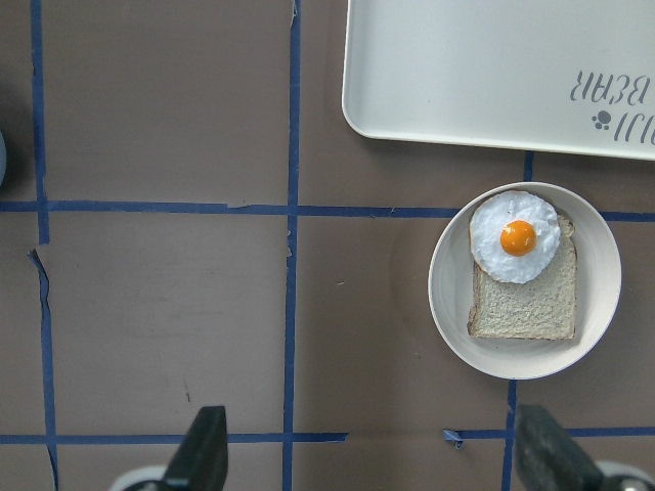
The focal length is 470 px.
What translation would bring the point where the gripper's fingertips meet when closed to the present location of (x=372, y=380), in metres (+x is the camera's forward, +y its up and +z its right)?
(0.337, -0.081, 0.031)

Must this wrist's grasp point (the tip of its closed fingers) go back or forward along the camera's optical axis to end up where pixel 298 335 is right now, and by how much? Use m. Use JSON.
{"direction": "forward", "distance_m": 0.327}

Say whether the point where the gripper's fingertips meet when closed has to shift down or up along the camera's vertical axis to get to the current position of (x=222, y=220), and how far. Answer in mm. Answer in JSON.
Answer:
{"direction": "up", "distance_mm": 84}

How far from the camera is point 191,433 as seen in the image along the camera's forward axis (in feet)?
0.418

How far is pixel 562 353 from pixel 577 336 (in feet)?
0.079

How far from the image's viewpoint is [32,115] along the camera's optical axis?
1.464 ft

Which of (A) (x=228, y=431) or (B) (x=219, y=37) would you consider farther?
(A) (x=228, y=431)

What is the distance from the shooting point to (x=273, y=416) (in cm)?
49.4

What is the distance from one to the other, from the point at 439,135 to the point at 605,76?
0.181 metres

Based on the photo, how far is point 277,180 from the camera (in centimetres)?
46.9

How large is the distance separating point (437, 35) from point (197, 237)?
30.9 centimetres

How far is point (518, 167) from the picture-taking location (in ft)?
1.591

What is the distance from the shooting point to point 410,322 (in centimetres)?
49.3

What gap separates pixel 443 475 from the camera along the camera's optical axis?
1.687 ft

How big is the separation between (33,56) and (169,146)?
0.147 meters

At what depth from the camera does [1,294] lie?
461 millimetres

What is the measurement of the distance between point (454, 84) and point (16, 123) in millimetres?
422

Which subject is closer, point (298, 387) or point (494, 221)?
point (494, 221)

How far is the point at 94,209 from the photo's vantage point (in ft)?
1.507

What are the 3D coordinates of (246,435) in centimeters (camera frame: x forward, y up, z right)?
(49.4, -19.6, -8.8)

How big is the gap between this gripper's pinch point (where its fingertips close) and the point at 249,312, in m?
0.334

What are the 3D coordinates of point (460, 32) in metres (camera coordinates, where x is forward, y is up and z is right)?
(0.465, 0.211, 0.127)

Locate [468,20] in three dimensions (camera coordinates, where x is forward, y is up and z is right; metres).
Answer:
(0.465, 0.222, 0.135)

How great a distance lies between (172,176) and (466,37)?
0.318 meters

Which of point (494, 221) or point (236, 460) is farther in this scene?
point (236, 460)
